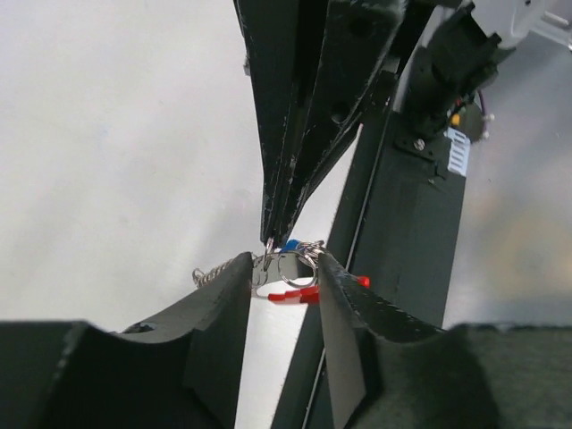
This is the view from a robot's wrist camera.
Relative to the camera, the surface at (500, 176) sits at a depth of 20.3 inches.
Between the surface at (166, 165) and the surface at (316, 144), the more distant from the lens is the surface at (166, 165).
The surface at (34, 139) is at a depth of 15.9 inches.
